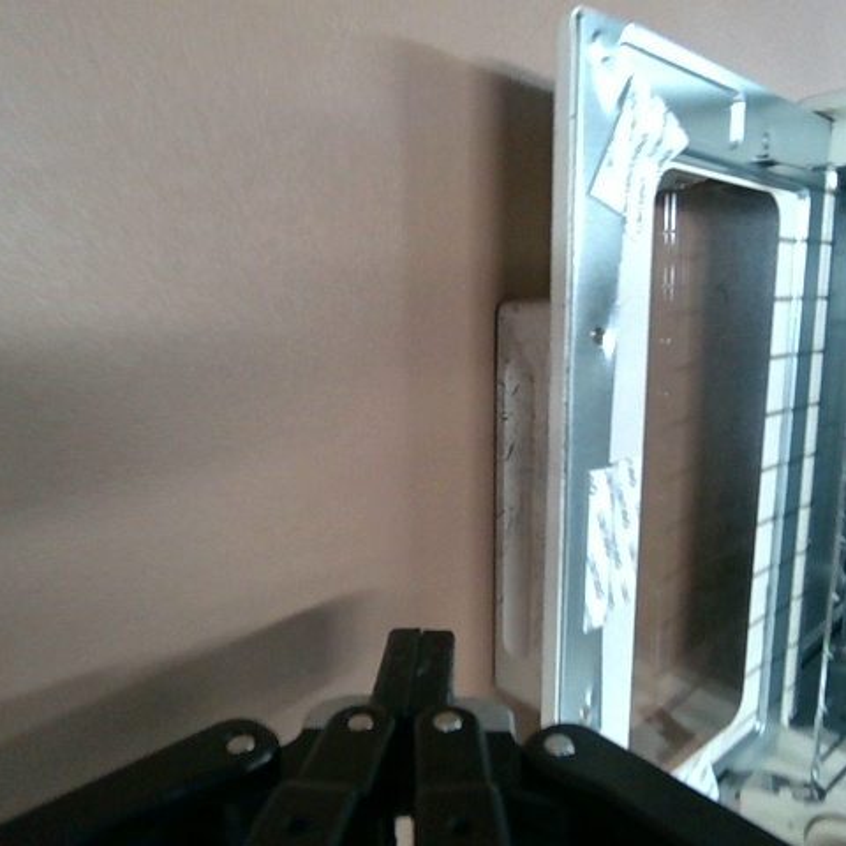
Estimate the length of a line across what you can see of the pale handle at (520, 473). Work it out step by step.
Actual span ≈ 13.5 cm
Edge pixels: (517, 698), (523, 302)
Span in the image = √((523 - 517)² + (698 - 302)²) = 396 px
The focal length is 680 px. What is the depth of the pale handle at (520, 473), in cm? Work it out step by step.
Distance from the camera = focal length · actual span / span in the image = 680 · 13.5 / 396 = 23.2 cm
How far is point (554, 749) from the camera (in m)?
0.100
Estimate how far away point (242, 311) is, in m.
0.157
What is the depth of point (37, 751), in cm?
13.8
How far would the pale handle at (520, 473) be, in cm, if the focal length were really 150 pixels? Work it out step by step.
Distance from the camera = focal length · actual span / span in the image = 150 · 13.5 / 396 = 5.1 cm
